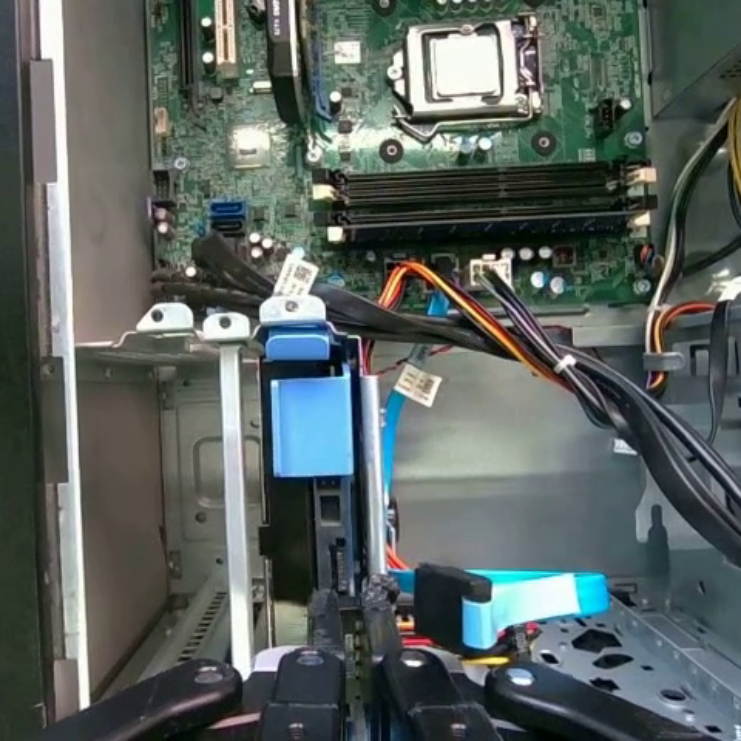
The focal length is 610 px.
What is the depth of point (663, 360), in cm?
27.0
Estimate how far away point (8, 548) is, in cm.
14.7
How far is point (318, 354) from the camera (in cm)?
16.3
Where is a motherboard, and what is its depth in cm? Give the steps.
Location: (360, 138)
Edge pixels: (152, 155), (646, 155)
Size in the image = 646 - 152 = 494 px
True size ≈ 24.5 cm
Distance from the camera = focal length × true size / size in the image = 610 × 24.5 / 494 = 30.3 cm
